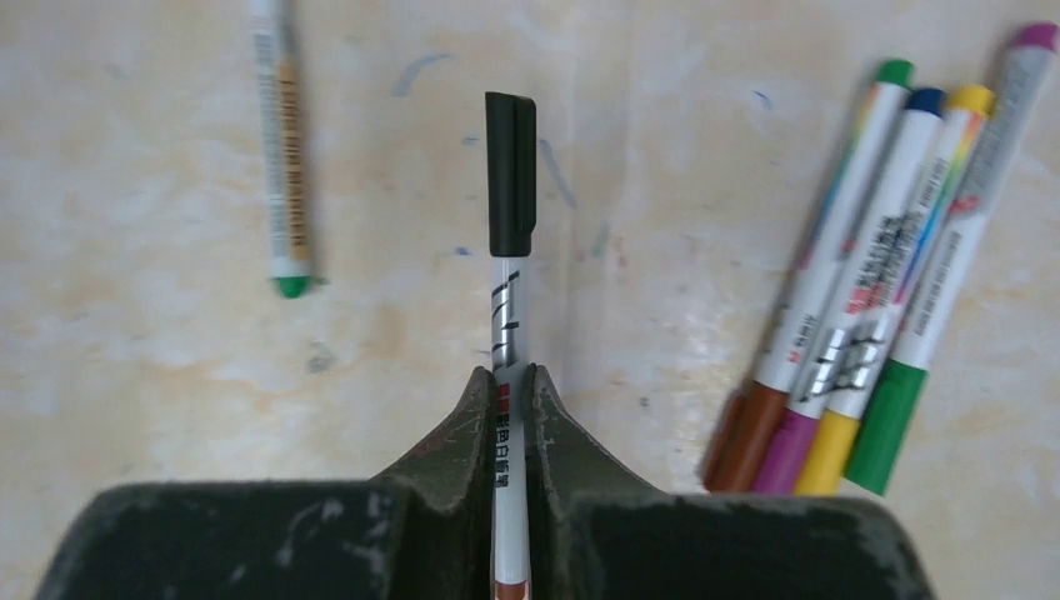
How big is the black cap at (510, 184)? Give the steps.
Physical span ≈ 3.9 cm
Edges: (510, 95), (510, 256)
Apparent span = 256 - 95 = 161 px
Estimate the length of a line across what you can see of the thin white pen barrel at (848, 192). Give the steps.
Physical span ≈ 9.2 cm
Edges: (771, 386), (892, 84)
Apparent span = √((892 - 771)² + (386 - 84)²) = 325 px
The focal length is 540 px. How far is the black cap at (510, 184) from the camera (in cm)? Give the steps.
Depth = focal length × physical span / apparent span = 540 × 3.9 / 161 = 13.1 cm
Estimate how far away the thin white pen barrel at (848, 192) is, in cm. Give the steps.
Depth = focal length × physical span / apparent span = 540 × 9.2 / 325 = 15.3 cm
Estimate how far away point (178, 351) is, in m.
0.19
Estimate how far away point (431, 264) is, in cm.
17.7
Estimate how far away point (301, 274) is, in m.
0.17
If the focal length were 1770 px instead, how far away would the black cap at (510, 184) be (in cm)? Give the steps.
Depth = focal length × physical span / apparent span = 1770 × 3.9 / 161 = 42.9 cm
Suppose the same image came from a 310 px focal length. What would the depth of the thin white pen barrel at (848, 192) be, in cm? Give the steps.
Depth = focal length × physical span / apparent span = 310 × 9.2 / 325 = 8.8 cm
